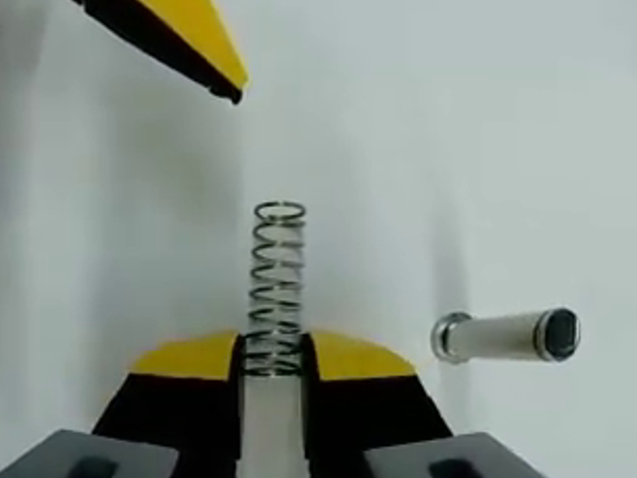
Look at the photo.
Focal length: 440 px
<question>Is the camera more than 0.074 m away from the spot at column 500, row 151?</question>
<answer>yep</answer>
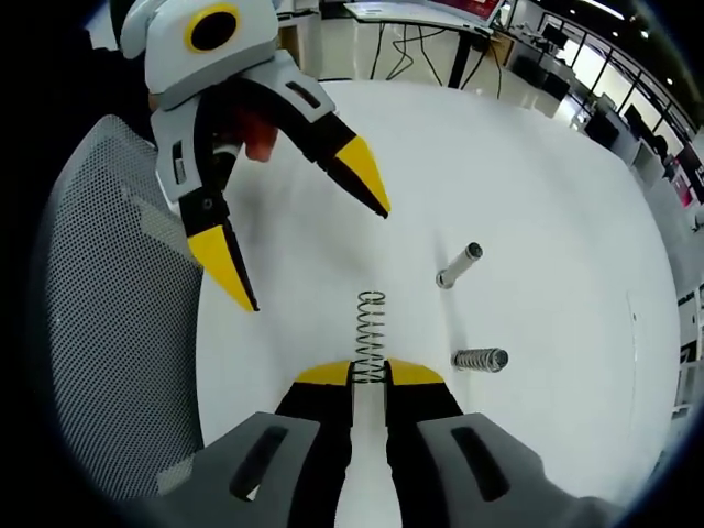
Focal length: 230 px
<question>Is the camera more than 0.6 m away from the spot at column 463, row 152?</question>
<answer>nope</answer>
